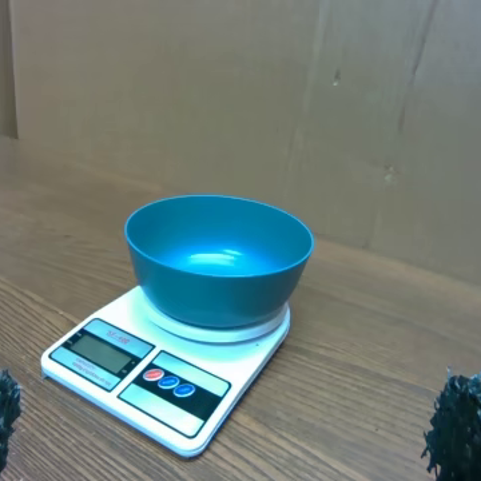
To come in line with the stationary gripper, must the blue bowl seen at (x=221, y=247) move to the left? Return JSON. Answer: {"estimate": false}
Need to move the gripper away from the scale seen at (x=167, y=372) — which way sideways should it go? Return JSON. Answer: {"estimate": "right"}
To reach the scale seen at (x=167, y=372), which vertical direction in the picture must the blue bowl seen at (x=221, y=247) travel? Return JSON. Answer: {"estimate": "down"}
